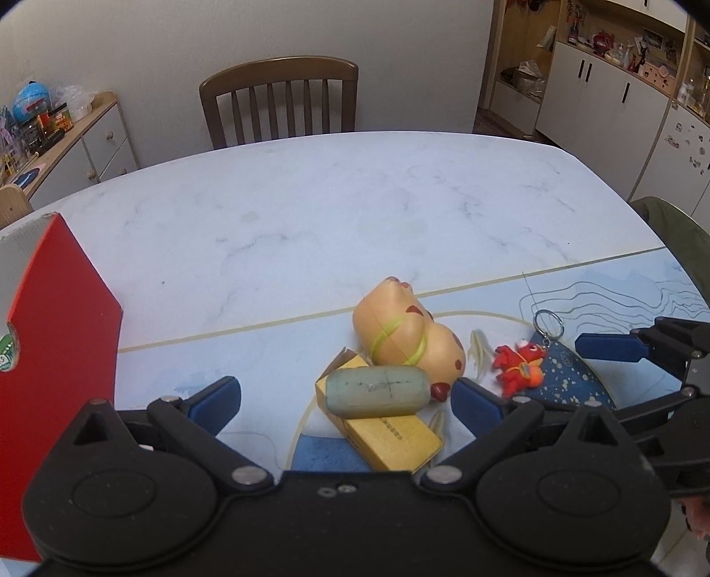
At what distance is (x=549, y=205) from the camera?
1.114 feet

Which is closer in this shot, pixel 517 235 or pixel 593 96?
pixel 517 235

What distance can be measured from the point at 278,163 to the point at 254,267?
175 millimetres

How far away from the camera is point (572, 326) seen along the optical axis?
23.1cm

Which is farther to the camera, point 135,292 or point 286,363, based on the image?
point 135,292

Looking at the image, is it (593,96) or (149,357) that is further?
(593,96)

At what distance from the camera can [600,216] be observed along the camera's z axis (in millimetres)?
339

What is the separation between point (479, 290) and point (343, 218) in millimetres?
139

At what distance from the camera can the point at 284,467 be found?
0.556ft

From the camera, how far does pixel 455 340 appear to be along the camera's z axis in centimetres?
17.5

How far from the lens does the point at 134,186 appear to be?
0.356 m

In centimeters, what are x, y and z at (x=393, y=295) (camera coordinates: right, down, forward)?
(2.5, -0.4, 18.5)

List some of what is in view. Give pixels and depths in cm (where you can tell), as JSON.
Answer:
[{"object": "yellow box", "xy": [390, 437], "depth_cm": 15.2}, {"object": "red box", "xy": [53, 337]}, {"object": "tan spotted pig toy", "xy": [406, 337], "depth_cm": 17.4}, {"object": "grey-green oval stone", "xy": [376, 392], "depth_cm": 15.1}]

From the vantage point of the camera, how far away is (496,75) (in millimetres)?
2130

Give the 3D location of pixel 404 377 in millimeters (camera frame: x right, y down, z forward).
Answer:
(27, 36, 155)

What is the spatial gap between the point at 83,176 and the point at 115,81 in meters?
0.404

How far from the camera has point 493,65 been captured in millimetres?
2071

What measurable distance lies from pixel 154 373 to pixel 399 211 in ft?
0.847
